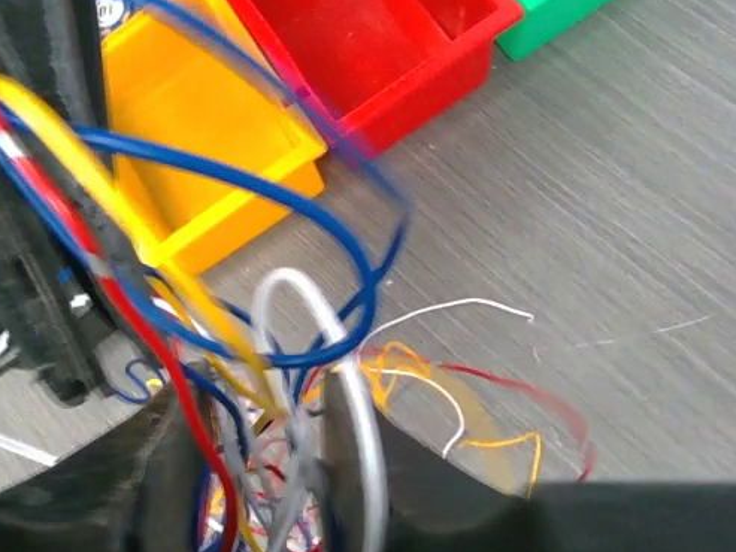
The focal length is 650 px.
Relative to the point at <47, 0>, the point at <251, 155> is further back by three hundred sixty-two millimetres.
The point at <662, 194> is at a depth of four hundred seven millimetres.
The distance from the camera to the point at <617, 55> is four hundred twenty-seven millimetres.
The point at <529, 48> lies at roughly four hundred twenty-four millimetres from the camera.
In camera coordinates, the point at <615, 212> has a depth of four hundred seven millimetres.
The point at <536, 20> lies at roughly three hundred eighty-six millimetres from the camera.
